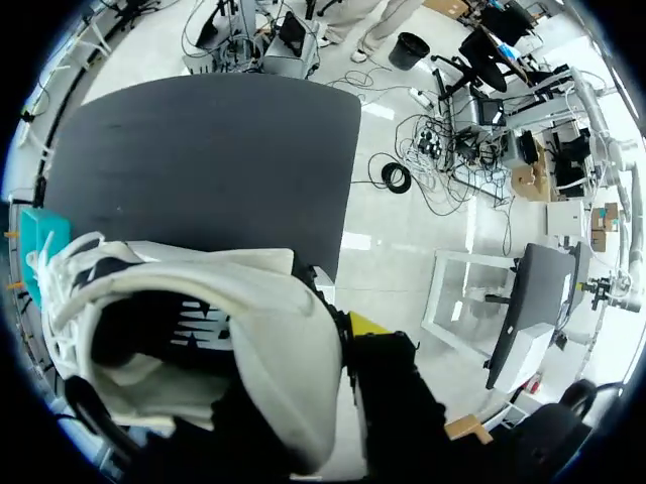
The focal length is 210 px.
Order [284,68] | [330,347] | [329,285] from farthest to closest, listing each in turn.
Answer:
[284,68]
[329,285]
[330,347]

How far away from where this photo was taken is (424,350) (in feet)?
4.431

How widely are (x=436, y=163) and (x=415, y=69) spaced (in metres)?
0.914

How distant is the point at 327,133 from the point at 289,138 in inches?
3.03

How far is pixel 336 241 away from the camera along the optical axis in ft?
1.306

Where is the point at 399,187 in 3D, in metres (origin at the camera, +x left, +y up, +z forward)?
(-0.449, 0.318, 1.252)

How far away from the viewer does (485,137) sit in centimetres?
108.4

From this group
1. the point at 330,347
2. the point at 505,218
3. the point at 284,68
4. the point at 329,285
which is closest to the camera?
the point at 330,347

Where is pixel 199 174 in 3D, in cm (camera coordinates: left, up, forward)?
(24.7, 12.2, 34.5)

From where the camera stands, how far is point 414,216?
50.61 inches

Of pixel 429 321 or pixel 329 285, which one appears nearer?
pixel 329 285

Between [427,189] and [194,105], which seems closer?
[194,105]

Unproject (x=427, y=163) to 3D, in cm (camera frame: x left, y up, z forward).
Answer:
(-68.8, 51.0, 128.6)

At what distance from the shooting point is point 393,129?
1238 mm

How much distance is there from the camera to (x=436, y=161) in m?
1.298

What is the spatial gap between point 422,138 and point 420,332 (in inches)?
53.65

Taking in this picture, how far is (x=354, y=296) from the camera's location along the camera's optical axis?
1227mm

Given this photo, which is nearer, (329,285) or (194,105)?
(329,285)

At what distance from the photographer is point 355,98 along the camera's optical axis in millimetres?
399

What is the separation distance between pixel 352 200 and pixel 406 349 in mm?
1167

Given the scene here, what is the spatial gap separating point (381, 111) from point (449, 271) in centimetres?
121.4

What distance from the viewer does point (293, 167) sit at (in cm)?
37.9

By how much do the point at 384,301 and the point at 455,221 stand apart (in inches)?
31.15
